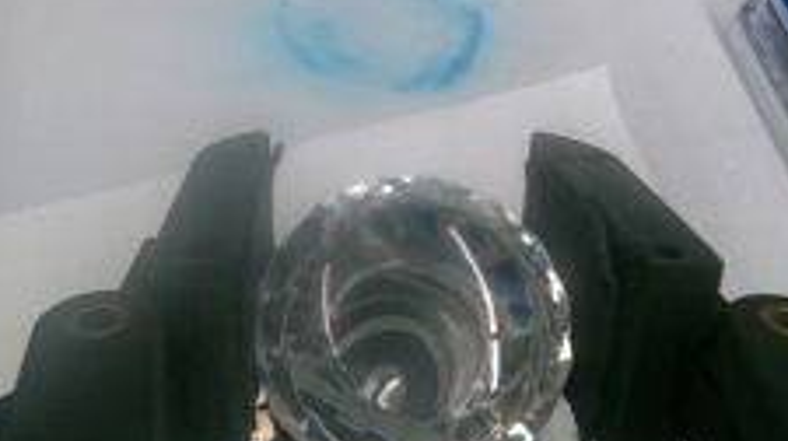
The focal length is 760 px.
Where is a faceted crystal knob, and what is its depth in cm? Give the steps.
Pixel: (415, 320)
Opposite edges: (257, 337), (569, 337)
Size in pixels = 569 − 257 = 312 px
Physical size ≈ 3.2 cm
Distance = focal length × physical size / size in pixels = 760 × 3.2 / 312 = 7.8 cm
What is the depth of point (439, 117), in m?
0.170
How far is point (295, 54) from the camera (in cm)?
17.6
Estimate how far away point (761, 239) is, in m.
0.161
